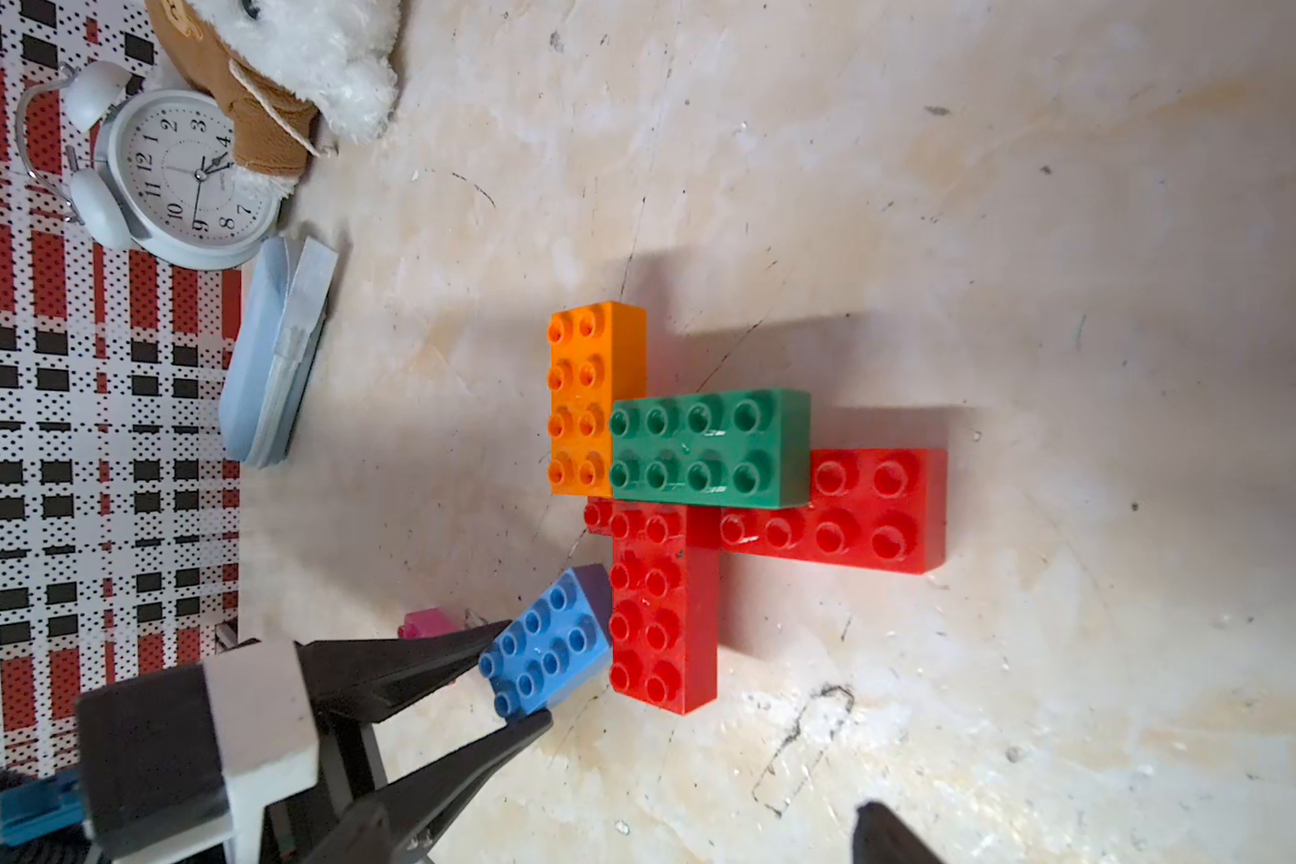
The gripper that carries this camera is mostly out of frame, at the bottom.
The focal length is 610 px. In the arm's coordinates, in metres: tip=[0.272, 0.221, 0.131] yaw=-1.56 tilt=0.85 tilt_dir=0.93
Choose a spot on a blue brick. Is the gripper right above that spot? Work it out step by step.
Blue brick: at (553, 648)
Where the gripper would land: (889, 679)
Gap right in the picture ≈ -0.104 m
Gap up in the picture ≈ 0.000 m
Picture right, in the arm's axes = (cos(yaw), sin(yaw)) = (cos(-1.56), sin(-1.56)) = (0.011, -1.000)
Picture up, in the arm's axes = (-sin(yaw), cos(yaw)) = (1.000, 0.011)
Move = gap right × picture right + gap up × picture up = -0.104 × (0.011, -1.000) + 0.000 × (1.000, 0.011) = (-0.001, 0.104) m
New position = tip + move = (0.272, 0.221) + (-0.001, 0.104) = (0.271, 0.325) m
Length of the move = √((-0.001)² + 0.104²) = 0.104 m
Lined up (within 0.02 m)? 0.104 ≥ 0.02, so no
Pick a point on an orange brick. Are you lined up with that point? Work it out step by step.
Orange brick: at (596, 334)
Where the gripper would land: (889, 679)
Gap right in the picture ≈ -0.079 m
Gap up in the picture ≈ 0.104 m
Picture right, in the arm's axes = (cos(yaw), sin(yaw)) = (cos(-1.56), sin(-1.56)) = (0.011, -1.000)
Picture up, in the arm's axes = (-sin(yaw), cos(yaw)) = (1.000, 0.011)
Move = gap right × picture right + gap up × picture up = -0.079 × (0.011, -1.000) + 0.104 × (1.000, 0.011) = (0.103, 0.080) m
New position = tip + move = (0.272, 0.221) + (0.103, 0.080) = (0.375, 0.301) m
Length of the move = √(0.103² + 0.080²) = 0.130 m
Lined up (within 0.02 m)? 0.130 ≥ 0.02, so no
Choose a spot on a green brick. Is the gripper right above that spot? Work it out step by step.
Green brick: at (705, 447)
Where the gripper would land: (889, 679)
Gap right in the picture ≈ -0.036 m
Gap up in the picture ≈ 0.065 m
Picture right, in the arm's axes = (cos(yaw), sin(yaw)) = (cos(-1.56), sin(-1.56)) = (0.011, -1.000)
Picture up, in the arm's axes = (-sin(yaw), cos(yaw)) = (1.000, 0.011)
Move = gap right × picture right + gap up × picture up = -0.036 × (0.011, -1.000) + 0.065 × (1.000, 0.011) = (0.065, 0.037) m
New position = tip + move = (0.272, 0.221) + (0.065, 0.037) = (0.337, 0.258) m
Length of the move = √(0.065² + 0.037²) = 0.075 m
Lined up (within 0.02 m)? 0.075 ≥ 0.02, so no
